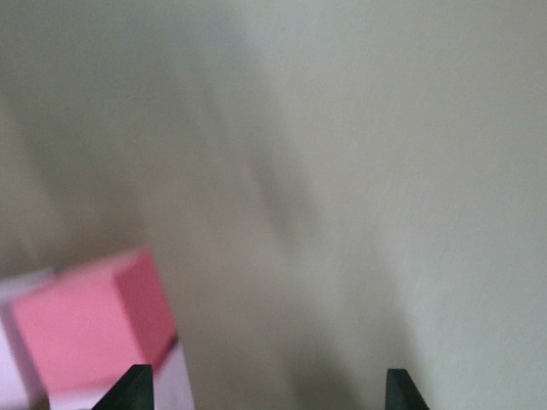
Prompt: Teleop check — nudging the hand 3 cm forward, would it still be short of the pink block located at (93,326)? Write 1 for yes and 0 for no.
Response: 1

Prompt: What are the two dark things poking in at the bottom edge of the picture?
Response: They are the tips of the gripper's fingers.

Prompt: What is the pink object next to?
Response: The pink object is next to pale purple objects.

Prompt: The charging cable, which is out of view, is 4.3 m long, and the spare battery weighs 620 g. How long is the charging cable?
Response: 4.3 m

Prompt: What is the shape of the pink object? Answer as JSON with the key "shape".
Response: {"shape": "cube"}

Prompt: Does reaching the pink block located at (93,326) mean moving the hand left or right? Reply in plain English.
Response: I'd say left.

